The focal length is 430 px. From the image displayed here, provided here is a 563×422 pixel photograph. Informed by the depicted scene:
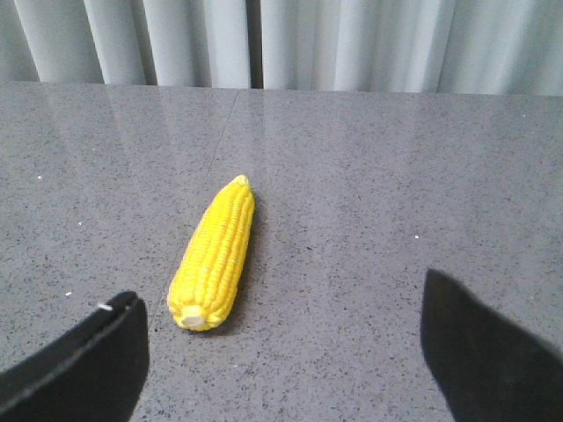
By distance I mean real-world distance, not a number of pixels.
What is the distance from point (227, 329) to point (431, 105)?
0.476 meters

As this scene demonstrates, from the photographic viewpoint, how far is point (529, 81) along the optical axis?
2.240ft

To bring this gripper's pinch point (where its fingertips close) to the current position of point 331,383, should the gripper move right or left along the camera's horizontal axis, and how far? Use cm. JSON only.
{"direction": "right", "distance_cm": 3.4}

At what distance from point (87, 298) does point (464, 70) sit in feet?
2.027

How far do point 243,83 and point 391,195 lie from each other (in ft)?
1.143

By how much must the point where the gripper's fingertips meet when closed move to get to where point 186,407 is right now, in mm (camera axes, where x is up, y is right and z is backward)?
(-107, -65, -176)

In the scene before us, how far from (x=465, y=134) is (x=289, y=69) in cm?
28.9

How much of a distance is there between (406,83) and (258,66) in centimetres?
23.8

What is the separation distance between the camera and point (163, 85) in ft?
2.362

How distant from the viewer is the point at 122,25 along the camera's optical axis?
67.6 cm

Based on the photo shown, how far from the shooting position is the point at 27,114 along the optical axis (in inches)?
24.81

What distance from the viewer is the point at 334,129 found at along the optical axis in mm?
593

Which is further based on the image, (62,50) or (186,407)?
(62,50)

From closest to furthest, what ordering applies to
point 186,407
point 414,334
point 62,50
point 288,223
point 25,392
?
point 25,392
point 186,407
point 414,334
point 288,223
point 62,50

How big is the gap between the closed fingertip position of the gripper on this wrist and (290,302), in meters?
0.250

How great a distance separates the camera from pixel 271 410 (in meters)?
0.291

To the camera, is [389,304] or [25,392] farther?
[389,304]

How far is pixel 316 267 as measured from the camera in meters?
0.392

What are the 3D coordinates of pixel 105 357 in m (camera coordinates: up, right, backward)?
(-0.033, -0.036, -0.092)

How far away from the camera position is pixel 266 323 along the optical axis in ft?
1.131

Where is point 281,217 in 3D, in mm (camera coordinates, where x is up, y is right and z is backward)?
(-17, 3, -448)

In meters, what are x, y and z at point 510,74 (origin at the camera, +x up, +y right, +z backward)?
(0.192, 0.352, -0.664)

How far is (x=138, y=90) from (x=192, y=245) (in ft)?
1.411

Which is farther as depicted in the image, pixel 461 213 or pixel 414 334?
pixel 461 213

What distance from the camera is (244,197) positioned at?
16.27 inches

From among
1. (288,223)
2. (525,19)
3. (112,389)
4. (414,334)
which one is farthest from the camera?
(525,19)

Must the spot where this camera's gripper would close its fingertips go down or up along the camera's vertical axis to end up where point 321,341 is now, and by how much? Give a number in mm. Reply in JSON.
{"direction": "down", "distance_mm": 76}
